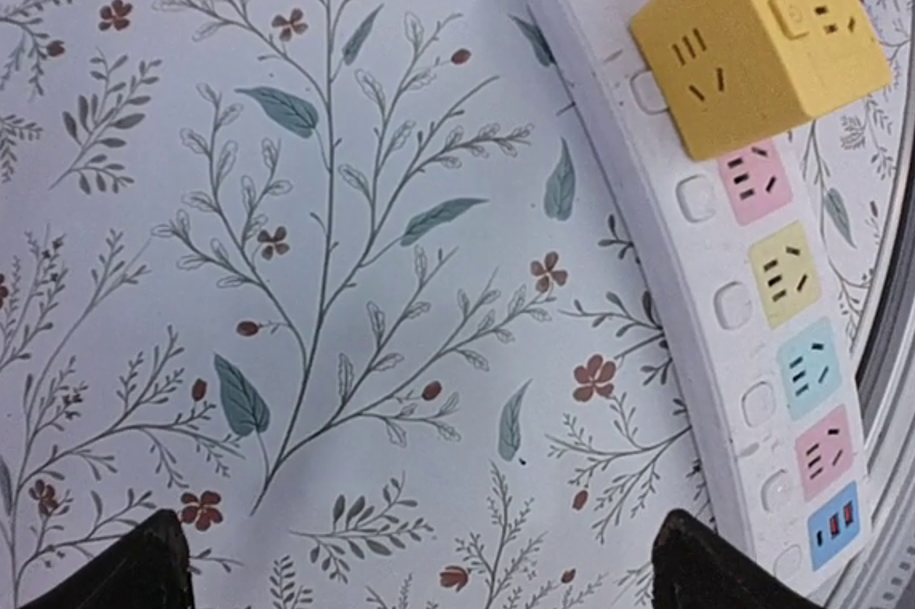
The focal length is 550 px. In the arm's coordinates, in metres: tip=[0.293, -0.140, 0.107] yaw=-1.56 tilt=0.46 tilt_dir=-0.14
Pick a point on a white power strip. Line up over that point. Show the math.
White power strip: at (723, 230)
Going straight down, the gripper lands at: (400, 419)
Offset right in the picture ~ 0.117 m
Offset up in the picture ~ 0.069 m
Picture right, in the arm's axes = (cos(yaw), sin(yaw)) = (cos(-1.56), sin(-1.56)) = (0.011, -1.000)
Picture up, in the arm's axes = (-sin(yaw), cos(yaw)) = (1.000, 0.011)
Move = offset right * picture right + offset up * picture up = 0.117 * (0.011, -1.000) + 0.069 * (1.000, 0.011) = (0.070, -0.116) m
Goal = tip + move = (0.293, -0.140) + (0.070, -0.116) = (0.363, -0.256) m
Length of the move = sqrt(0.070**2 + (-0.116)**2) = 0.135 m
Lined up before the move (within 0.02 m)? 0.135 >= 0.02, so no
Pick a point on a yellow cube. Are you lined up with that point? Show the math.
Yellow cube: at (760, 42)
Going straight down, the gripper lands at: (400, 419)
Offset right in the picture ~ 0.096 m
Offset up in the picture ~ 0.117 m
Picture right, in the arm's axes = (cos(yaw), sin(yaw)) = (cos(-1.56), sin(-1.56)) = (0.011, -1.000)
Picture up, in the arm's axes = (-sin(yaw), cos(yaw)) = (1.000, 0.011)
Move = offset right * picture right + offset up * picture up = 0.096 * (0.011, -1.000) + 0.117 * (1.000, 0.011) = (0.118, -0.095) m
Goal = tip + move = (0.293, -0.140) + (0.118, -0.095) = (0.411, -0.235) m
Length of the move = sqrt(0.118**2 + (-0.095)**2) = 0.151 m
Lined up (within 0.02 m)? 0.151 >= 0.02, so no
